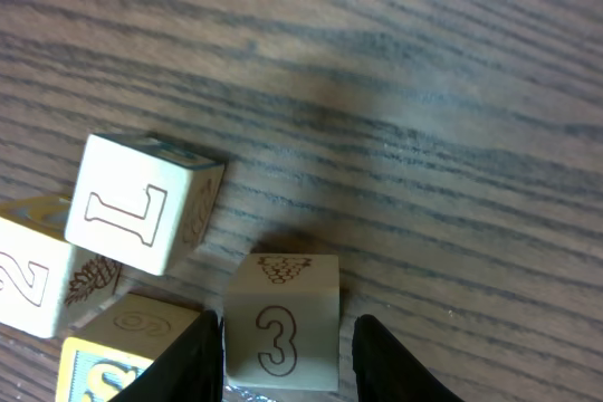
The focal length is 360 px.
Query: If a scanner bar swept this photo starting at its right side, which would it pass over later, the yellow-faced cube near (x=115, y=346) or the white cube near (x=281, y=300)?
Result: the yellow-faced cube
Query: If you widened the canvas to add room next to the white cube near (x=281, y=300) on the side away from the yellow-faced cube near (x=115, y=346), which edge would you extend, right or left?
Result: right
